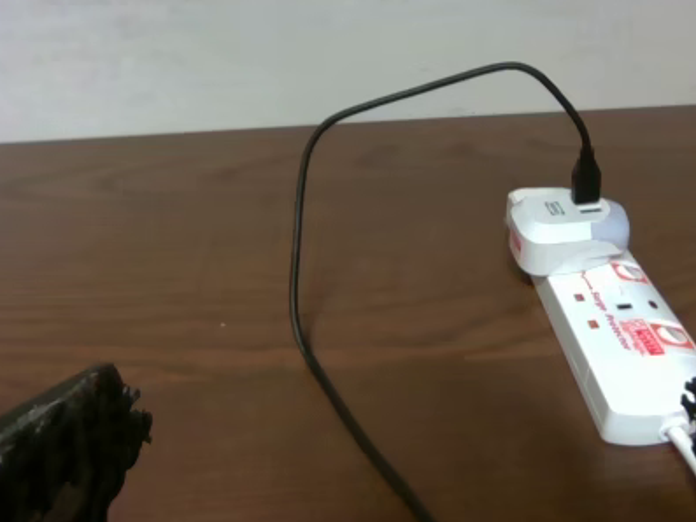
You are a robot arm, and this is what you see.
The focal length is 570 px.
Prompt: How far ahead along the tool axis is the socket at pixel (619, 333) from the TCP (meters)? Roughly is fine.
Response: 0.17 m.

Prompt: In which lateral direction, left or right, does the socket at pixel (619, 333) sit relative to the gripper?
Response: Right.

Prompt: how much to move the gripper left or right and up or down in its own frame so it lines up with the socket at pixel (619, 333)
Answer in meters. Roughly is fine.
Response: 0.11 m right / 0.11 m down.

